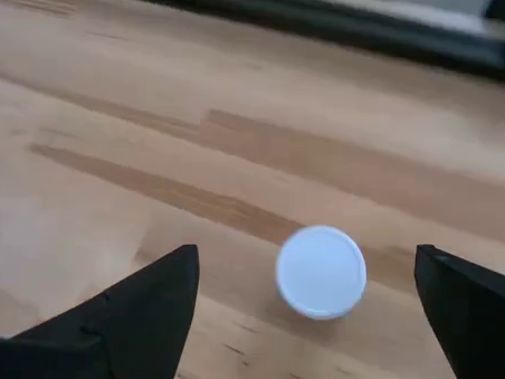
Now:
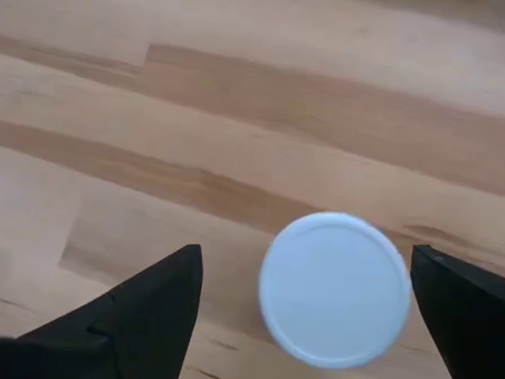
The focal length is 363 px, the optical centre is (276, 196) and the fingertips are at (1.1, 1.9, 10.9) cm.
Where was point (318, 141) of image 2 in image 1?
[325, 183]
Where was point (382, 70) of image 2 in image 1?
[373, 136]
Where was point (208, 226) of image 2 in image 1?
[240, 240]
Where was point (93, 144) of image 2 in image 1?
[163, 179]
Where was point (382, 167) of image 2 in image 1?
[369, 204]
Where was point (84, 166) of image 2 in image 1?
[156, 194]
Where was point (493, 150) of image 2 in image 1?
[451, 196]
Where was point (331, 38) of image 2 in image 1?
[337, 111]
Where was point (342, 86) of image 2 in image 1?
[343, 145]
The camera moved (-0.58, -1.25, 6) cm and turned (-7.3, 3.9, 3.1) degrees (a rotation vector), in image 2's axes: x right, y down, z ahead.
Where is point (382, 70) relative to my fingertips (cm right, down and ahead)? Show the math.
In image 1: (373, 136)
Lens distortion: small
Without the rotation = (373, 136) rotated by (7.3, -3.9, -3.1) degrees = (345, 84)
Parallax in x = 345 − 382 = -37 px
Pixels from centre = 345 − 276 = 69 px
Depth = (focal length × move right − pixels from centre × move ahead) / parallax = (363 × (-0.58) − 69 × 6) / (-37) = (-210.54 − 414) / (-37) = -624.54 / (-37) = 16.9 cm
Right of the camera = (x − centre x) × depth / focal length = (382 − 276) × 16.9 / 363 = 4.9 cm
Down from the camera = (y − centre y) × depth / focal length = (70 − 196) × 16.9 / 363 = -5.9 cm
Offset = (right, down, depth) − fingertips = (4.9, -5.9, 16.9) − (1.1, 1.9, 10.9) = (3.8, -7.8, 6.0) cm
Between the fingers? no
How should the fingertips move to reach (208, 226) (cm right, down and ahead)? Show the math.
In image 1: (240, 240)
Lens distortion: small
Without the rotation = (240, 240) rotated by (7.3, -3.9, -3.1) degrees = (216, 196)
Parallax in y = 196 − 226 = -30 px
Pixels from centre = 196 − 196 = 0 px
Depth = (focal length × move down − pixels from centre × move ahead) / parallax = (363 × (-1.25) − 0 × 6) / (-30) = (-453.75 − 0) / (-30) = -453.75 / (-30) = 15.1 cm
Right of the camera = (x − centre x) × depth / focal length = (208 − 276) × 15.1 / 363 = -2.8 cm
Down from the camera = (y − centre y) × depth / focal length = (226 − 196) × 15.1 / 363 = 1.2 cm
Offset = (right, down, depth) − fingertips = (-2.8, 1.2, 15.1) − (1.1, 1.9, 10.9) = (-3.9, -0.7, 4.2) cm
Between the fingers? no
